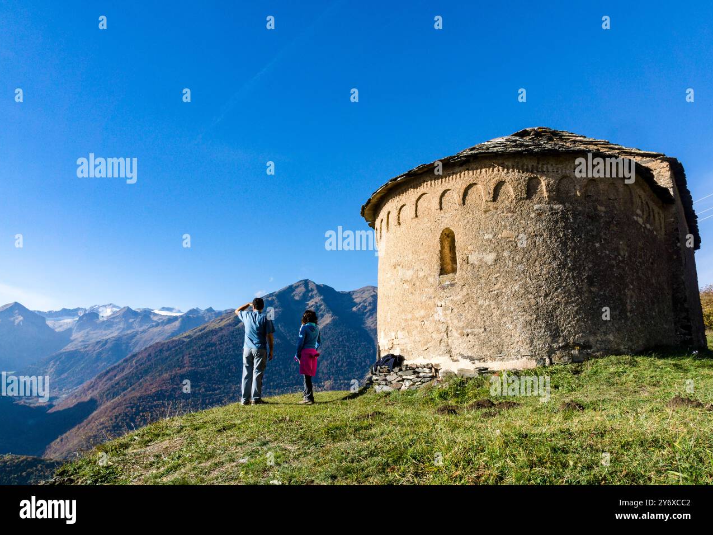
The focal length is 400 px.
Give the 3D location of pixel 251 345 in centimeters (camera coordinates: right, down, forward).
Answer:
(-224, 167, 852)

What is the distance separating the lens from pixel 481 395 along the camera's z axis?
790 cm

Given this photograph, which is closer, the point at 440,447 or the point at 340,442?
the point at 440,447

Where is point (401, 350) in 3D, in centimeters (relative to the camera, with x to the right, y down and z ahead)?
(119, 217, 1047)

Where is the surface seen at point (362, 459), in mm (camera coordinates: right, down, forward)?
(60, 2028, 4215)

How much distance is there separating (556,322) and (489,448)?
5.74 m

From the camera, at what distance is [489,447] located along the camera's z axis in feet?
13.0

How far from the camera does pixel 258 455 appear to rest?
4711mm

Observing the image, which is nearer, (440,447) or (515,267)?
(440,447)

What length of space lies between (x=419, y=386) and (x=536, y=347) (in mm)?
2772

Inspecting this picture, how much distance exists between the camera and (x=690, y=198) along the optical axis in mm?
13757

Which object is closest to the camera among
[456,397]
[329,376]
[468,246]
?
[456,397]

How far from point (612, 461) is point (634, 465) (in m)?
0.18

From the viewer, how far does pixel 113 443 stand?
614 cm

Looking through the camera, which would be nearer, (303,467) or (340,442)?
(303,467)

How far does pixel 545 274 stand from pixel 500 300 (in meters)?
1.16

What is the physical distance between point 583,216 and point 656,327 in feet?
12.4

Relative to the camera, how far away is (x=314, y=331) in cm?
888

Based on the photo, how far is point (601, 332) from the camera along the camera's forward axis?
8940mm

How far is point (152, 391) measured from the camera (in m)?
68.8

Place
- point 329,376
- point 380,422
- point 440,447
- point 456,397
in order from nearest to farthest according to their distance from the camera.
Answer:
point 440,447, point 380,422, point 456,397, point 329,376

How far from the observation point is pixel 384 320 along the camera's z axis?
11.4 m
